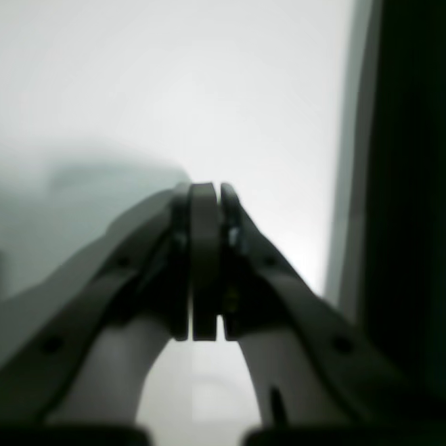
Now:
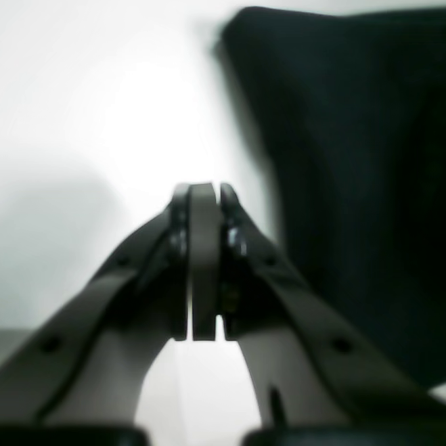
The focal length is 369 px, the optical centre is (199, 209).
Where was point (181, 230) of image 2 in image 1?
on the gripper
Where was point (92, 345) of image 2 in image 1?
on the gripper
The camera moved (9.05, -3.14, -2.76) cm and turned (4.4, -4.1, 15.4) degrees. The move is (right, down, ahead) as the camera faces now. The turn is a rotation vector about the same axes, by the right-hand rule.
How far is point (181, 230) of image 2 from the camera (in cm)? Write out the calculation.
Match in image 1: it moves with the camera, so can't triangulate
Depth by eye ≈ 9.4 cm
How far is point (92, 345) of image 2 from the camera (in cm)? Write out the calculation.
Match in image 1: it moves with the camera, so can't triangulate
Depth by eye ≈ 6.1 cm
